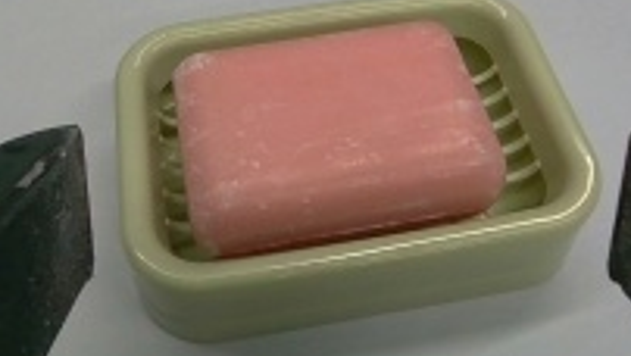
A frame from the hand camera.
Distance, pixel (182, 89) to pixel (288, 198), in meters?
0.041 m
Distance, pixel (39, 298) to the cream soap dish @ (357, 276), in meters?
0.094 m
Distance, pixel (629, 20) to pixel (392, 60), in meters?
0.121 m
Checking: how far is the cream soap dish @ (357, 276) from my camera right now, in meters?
0.164 m
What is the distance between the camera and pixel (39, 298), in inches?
3.2 in
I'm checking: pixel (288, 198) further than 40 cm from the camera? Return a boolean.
false
